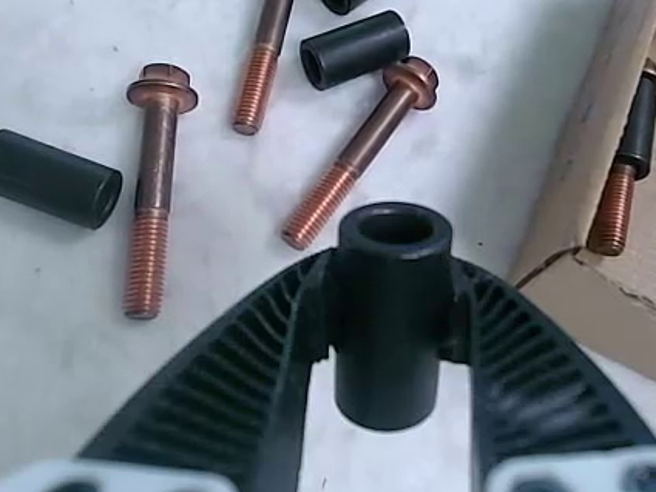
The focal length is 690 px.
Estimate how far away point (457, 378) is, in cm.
20.7
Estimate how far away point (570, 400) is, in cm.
9.3
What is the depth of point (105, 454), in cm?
8.2
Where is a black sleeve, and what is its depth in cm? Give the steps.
Pixel: (392, 304)
Edge pixels: (390, 202), (395, 430)
Size in pixels = sqrt((395 - 390)^2 + (430 - 202)^2) = 228 px
Actual size: about 4.2 cm
Distance from the camera = focal length * actual size / size in pixels = 690 * 4.2 / 228 = 12.7 cm
